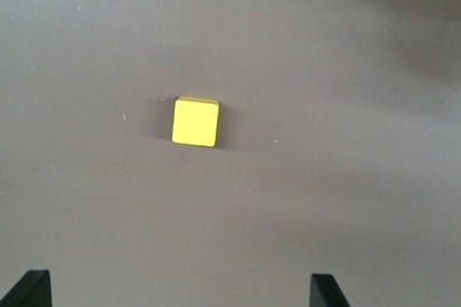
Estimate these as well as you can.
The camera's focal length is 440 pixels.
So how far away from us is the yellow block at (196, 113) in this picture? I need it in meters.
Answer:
0.509 m
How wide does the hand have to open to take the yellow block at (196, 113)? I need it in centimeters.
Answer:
5.1 cm
